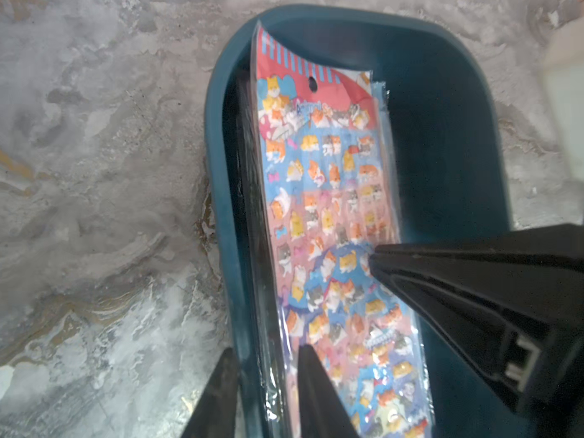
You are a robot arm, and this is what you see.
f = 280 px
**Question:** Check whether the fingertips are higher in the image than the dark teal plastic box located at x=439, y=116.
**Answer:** No.

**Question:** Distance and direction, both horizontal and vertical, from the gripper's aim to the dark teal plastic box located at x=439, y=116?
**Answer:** 99 millimeters to the right / 55 millimeters up.

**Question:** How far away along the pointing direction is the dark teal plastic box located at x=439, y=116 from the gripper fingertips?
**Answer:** 103 millimeters.

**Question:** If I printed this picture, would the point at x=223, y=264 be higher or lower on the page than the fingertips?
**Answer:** Higher.

